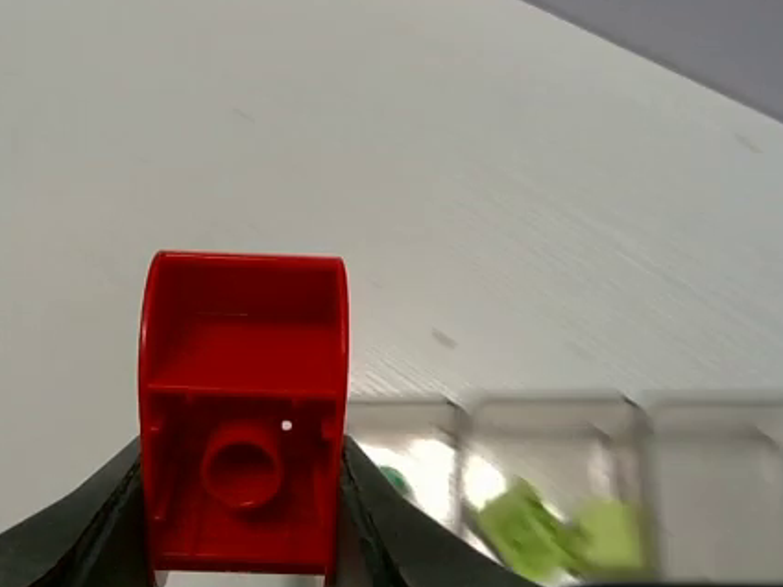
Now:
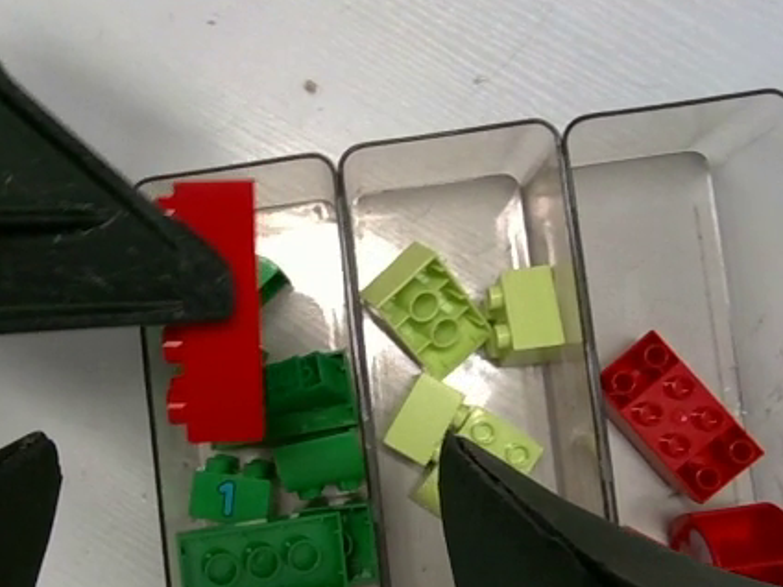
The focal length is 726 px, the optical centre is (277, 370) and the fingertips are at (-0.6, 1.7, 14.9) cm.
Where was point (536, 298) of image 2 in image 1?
[614, 529]
